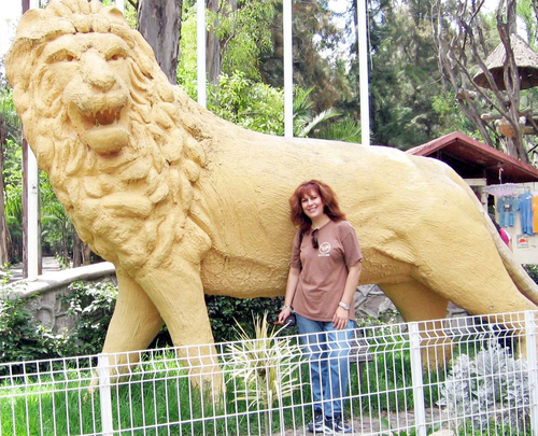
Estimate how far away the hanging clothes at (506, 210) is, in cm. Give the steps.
Edges: (507, 196), (507, 227)
Physical size ~ 35.4 cm
Apparent size = 227 - 196 = 31 px
Focal length ~ 610 px
Distance = focal length * physical size / apparent size = 610 * 35.4 / 31 = 696.6 cm
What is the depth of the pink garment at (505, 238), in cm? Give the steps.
Edges: (499, 229), (511, 244)
Physical size ~ 19.8 cm
Apparent size = sqrt((511 - 499)**2 + (244 - 229)**2) = 19 px
Distance = focal length * physical size / apparent size = 610 * 19.8 / 19 = 635.7 cm
